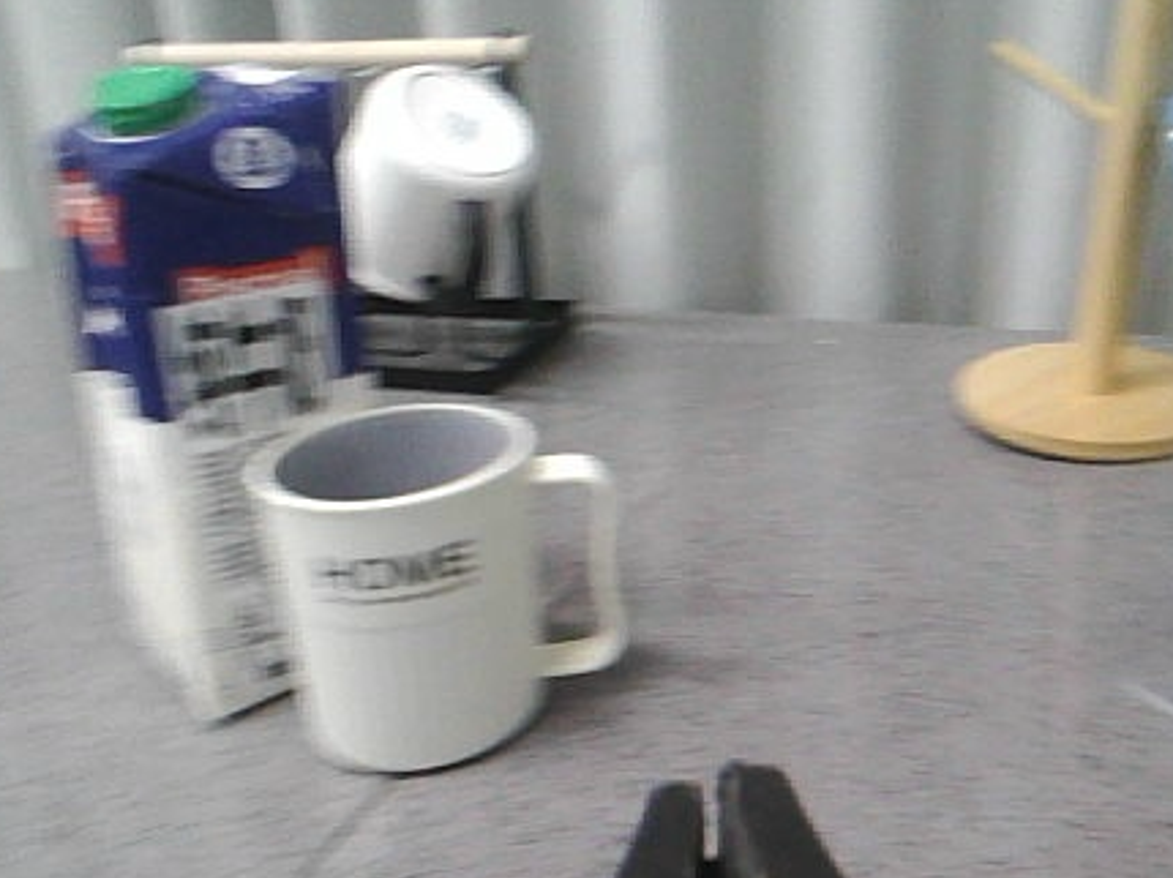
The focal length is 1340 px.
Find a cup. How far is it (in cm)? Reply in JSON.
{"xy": [396, 519], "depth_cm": 38.6}
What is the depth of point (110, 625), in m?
0.527
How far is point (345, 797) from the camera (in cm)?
42.1
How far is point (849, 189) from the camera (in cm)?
80.9
